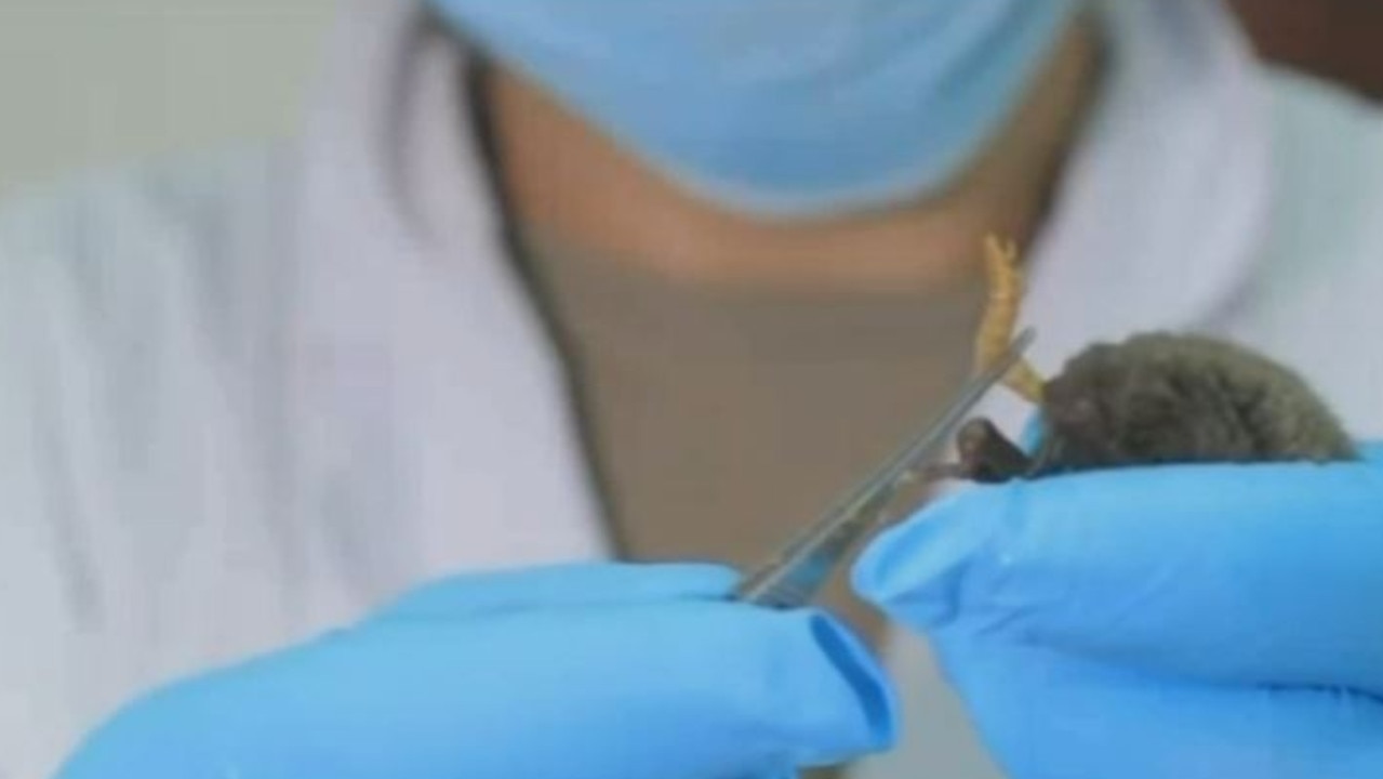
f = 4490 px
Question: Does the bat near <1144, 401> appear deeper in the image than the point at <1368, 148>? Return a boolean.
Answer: false

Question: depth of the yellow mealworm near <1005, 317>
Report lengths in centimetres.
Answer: 63 cm

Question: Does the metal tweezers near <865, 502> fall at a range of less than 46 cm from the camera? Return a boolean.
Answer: false

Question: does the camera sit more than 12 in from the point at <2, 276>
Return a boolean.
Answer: true

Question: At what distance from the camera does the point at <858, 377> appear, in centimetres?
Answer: 73 cm

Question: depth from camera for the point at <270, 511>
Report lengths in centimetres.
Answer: 72 cm

